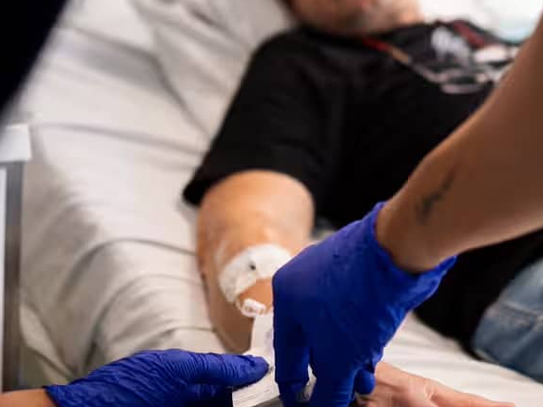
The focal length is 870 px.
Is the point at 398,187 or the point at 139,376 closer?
the point at 139,376

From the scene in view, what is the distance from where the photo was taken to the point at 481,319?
106 cm

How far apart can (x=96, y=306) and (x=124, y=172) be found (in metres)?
0.26

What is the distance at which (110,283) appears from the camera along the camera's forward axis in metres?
1.11

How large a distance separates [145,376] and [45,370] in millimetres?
475

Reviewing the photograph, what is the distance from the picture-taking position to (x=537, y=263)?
3.47 feet

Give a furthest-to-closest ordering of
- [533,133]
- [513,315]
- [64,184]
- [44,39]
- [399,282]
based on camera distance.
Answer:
[64,184], [513,315], [399,282], [533,133], [44,39]

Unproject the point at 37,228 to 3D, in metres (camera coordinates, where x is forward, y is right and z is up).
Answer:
(1.26, -0.33, -0.04)

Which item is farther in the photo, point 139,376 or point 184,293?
point 184,293

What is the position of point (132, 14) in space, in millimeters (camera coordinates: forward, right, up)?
(1828, -290, 395)

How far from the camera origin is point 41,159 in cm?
129

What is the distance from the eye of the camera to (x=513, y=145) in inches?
19.8

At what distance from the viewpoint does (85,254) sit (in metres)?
1.17

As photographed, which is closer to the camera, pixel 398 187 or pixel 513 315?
pixel 513 315

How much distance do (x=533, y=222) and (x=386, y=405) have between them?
1.02ft

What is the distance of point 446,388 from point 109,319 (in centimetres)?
45

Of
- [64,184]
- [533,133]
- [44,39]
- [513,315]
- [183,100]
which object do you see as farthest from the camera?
[183,100]

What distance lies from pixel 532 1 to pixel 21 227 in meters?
1.88

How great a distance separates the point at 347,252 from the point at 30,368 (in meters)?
0.76

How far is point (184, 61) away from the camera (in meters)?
1.57

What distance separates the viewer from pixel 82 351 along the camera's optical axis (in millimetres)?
1142

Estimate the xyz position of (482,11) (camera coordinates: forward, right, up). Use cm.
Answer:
(212, 52, 47)

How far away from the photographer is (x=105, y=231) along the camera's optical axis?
1162 mm
